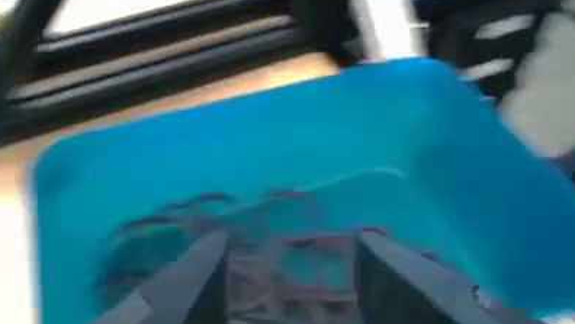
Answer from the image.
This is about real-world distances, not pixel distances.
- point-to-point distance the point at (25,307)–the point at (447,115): 20.9cm
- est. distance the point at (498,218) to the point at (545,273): 2.8cm
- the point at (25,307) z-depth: 19.9cm
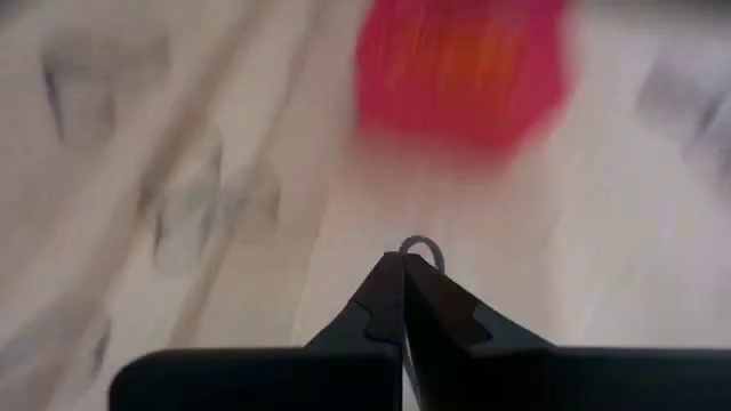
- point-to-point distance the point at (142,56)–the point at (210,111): 7.6cm
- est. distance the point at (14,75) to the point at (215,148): 14.7cm
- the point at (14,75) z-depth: 24.4cm
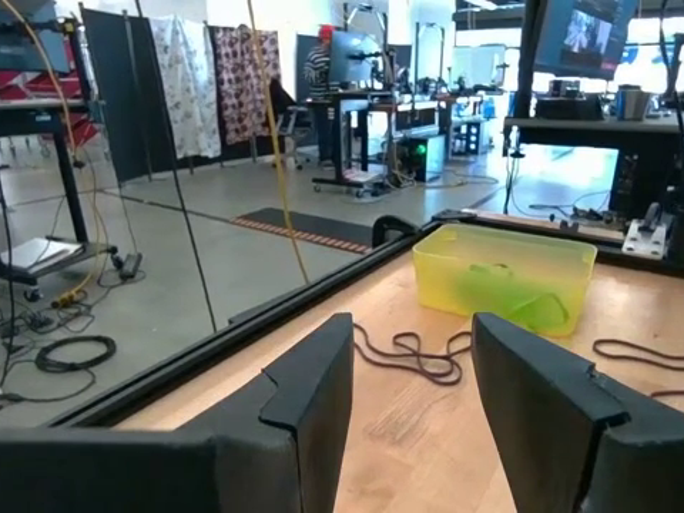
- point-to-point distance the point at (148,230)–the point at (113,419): 354.2cm
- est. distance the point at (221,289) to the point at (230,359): 221.0cm
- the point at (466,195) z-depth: 419.4cm
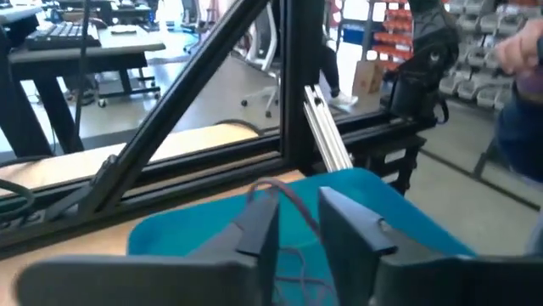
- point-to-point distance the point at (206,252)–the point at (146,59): 87.6cm
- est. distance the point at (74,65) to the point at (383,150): 77.5cm
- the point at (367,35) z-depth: 320.9cm
